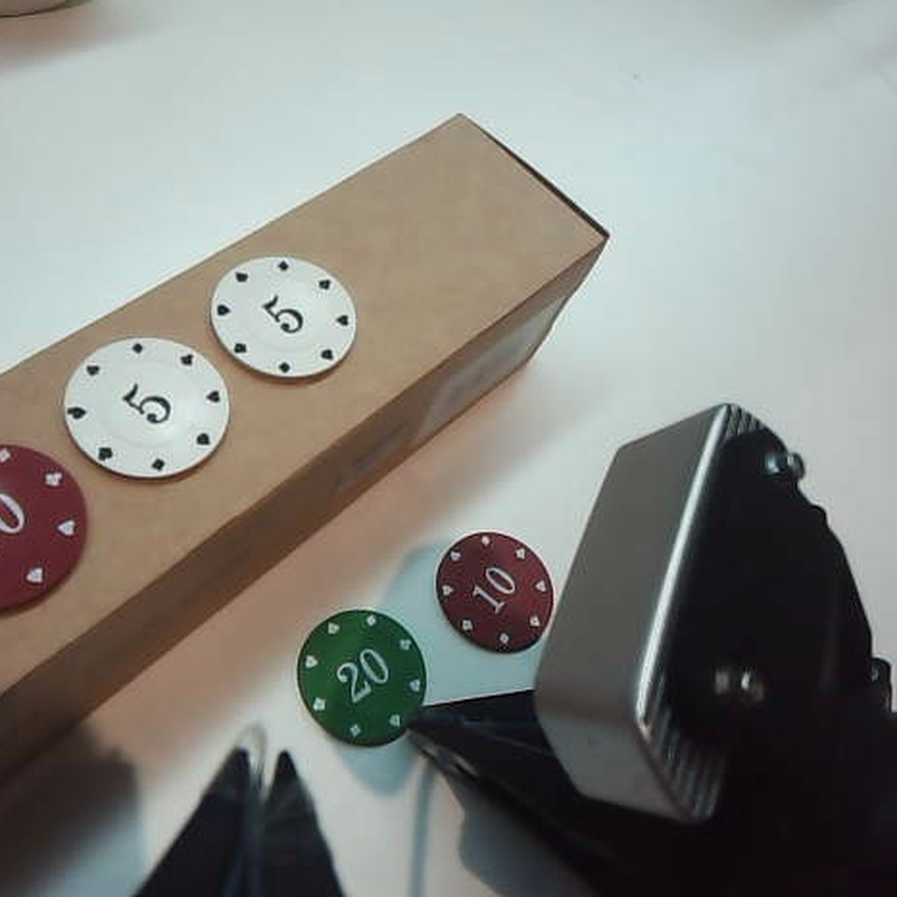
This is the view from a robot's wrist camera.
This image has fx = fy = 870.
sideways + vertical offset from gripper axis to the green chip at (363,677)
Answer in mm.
right: 14, down: 107
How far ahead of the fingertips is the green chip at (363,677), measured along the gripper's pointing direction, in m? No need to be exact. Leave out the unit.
0.13
